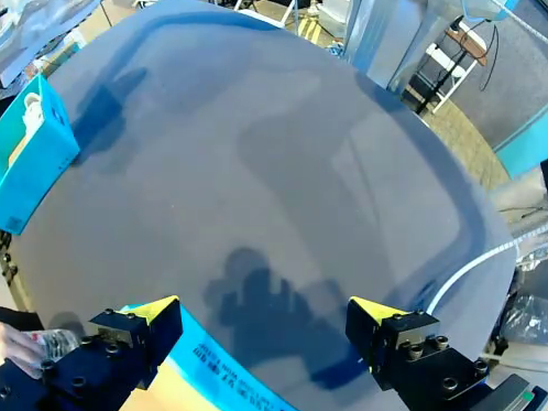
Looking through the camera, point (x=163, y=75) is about 46.9 cm away.
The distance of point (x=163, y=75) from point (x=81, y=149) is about 26.9 cm.
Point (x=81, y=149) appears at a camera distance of 39.6 cm.
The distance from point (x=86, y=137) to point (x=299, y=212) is 52.3 cm.
